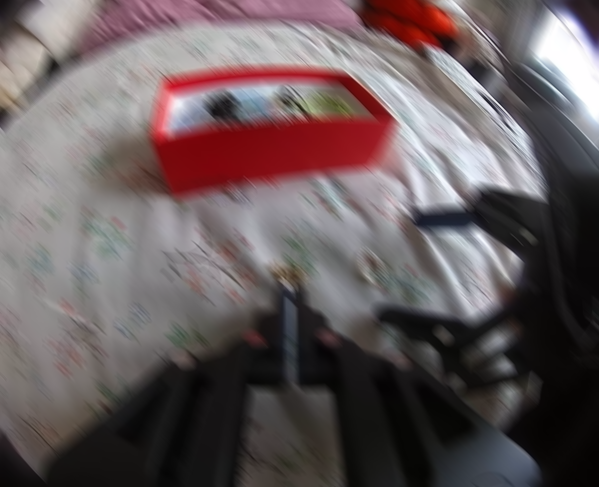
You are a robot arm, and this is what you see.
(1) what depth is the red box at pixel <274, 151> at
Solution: Maybe 15.1 centimetres.
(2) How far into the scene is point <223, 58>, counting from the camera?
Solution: 25.5 centimetres, roughly.
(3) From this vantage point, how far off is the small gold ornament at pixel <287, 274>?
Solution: Maybe 14.0 centimetres.
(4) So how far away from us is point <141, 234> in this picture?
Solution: Roughly 13.3 centimetres.
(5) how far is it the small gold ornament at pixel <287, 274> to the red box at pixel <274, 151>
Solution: Just about 8.3 centimetres.
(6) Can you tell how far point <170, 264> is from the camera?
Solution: Depth: 12.8 centimetres.
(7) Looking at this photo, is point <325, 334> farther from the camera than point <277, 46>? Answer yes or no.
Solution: No
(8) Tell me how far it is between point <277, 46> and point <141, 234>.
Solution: Approximately 36.4 centimetres.
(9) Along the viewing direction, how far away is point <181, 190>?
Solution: 15.1 centimetres.
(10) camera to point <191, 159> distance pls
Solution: Close to 13.2 centimetres.
